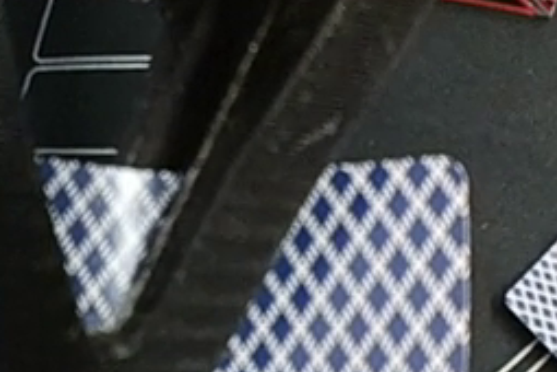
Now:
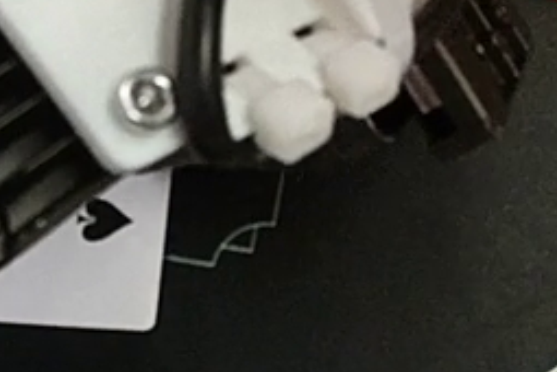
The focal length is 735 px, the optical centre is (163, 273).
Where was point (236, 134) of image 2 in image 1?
moved
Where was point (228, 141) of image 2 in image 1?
moved
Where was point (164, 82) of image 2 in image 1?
moved
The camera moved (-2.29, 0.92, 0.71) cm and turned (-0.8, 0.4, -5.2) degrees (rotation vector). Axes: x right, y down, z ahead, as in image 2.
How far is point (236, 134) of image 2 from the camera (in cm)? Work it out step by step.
In image 1: it moved, so can't triangulate
Depth ≈ 8.0 cm
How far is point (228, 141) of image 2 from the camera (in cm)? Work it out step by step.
In image 1: it moved, so can't triangulate
Depth ≈ 8.0 cm
